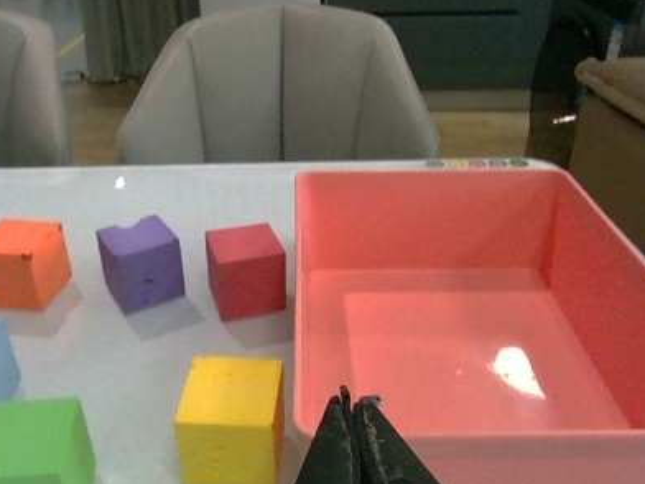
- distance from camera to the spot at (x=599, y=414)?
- ~19.1 inches
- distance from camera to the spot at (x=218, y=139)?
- ~42.5 inches
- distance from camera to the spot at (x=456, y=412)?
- ~19.0 inches
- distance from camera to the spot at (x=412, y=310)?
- ~23.3 inches
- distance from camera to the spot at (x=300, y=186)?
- ~23.1 inches
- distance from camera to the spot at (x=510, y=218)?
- ~24.6 inches
